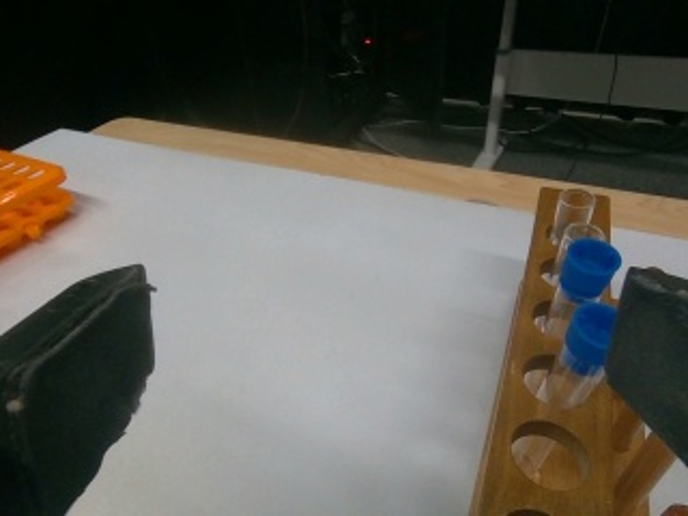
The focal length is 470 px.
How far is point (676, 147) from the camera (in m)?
1.67
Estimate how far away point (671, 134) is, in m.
1.74
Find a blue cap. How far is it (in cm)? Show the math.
Position in the image: (592, 263)
Endpoints: (581, 296), (599, 241)
Apparent size = sqrt((599 - 581)**2 + (296 - 241)**2) = 58 px
Actual size ~ 2.0 cm
Depth = focal length * actual size / apparent size = 470 * 2.0 / 58 = 16.2 cm
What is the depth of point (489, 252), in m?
0.35
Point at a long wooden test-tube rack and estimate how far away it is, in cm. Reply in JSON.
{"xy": [585, 482], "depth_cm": 13.4}
